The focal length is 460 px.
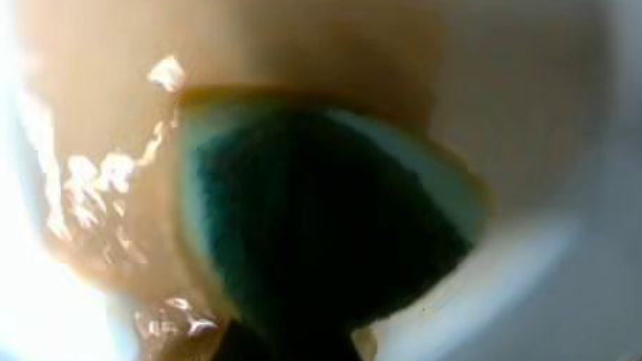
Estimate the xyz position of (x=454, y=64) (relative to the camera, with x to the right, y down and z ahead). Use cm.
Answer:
(2.5, -2.2, 8.9)

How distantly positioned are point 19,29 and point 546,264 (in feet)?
0.425

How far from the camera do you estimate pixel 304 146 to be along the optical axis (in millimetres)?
84

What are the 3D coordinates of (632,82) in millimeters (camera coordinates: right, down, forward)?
(68, -22, 104)

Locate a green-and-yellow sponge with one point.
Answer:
[316, 227]

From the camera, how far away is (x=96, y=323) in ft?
0.317

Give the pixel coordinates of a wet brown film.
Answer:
[105,200]

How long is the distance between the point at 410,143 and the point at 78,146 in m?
0.063

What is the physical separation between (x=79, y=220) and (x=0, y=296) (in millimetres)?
23

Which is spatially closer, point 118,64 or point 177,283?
point 118,64

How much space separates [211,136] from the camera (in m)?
0.084

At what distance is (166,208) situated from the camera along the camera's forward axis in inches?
3.46

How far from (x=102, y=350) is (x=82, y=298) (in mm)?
15

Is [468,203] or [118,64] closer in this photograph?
[118,64]

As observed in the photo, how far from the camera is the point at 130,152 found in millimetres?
82

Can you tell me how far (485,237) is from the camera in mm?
115

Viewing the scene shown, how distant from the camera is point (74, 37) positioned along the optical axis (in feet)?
0.228

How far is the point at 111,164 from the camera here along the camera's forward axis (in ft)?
0.269
